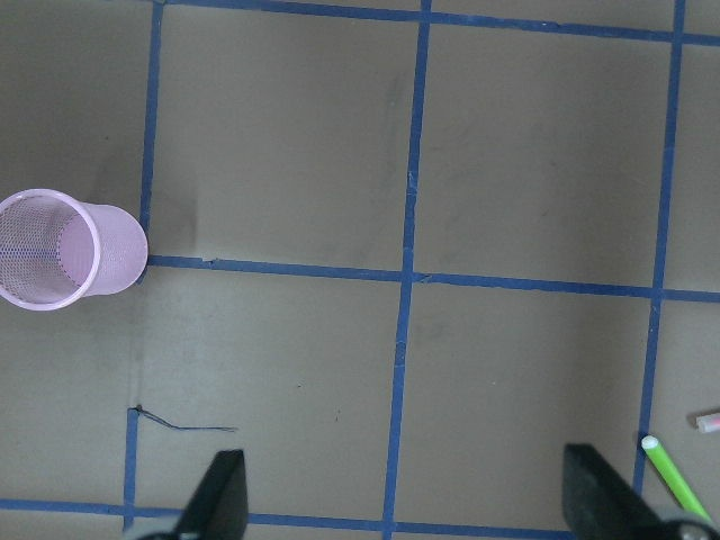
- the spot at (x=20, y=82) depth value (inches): 18.7
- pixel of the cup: (x=68, y=250)
